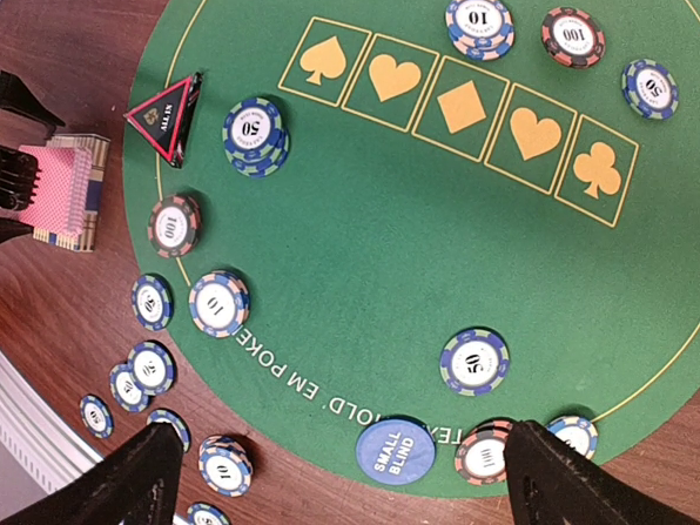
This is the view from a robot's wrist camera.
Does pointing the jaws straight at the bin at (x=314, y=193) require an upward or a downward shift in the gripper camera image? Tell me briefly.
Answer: I can't spot any bin.
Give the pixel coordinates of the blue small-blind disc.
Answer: (x=395, y=452)
